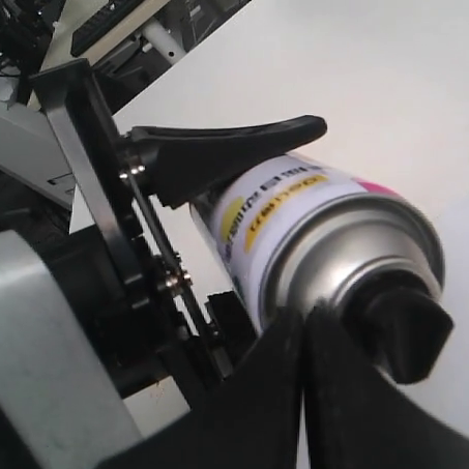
fingertip-to-black nozzle at x=406, y=324 displacement:
Right by 24 mm; up by 10 mm; forward by 3 mm.
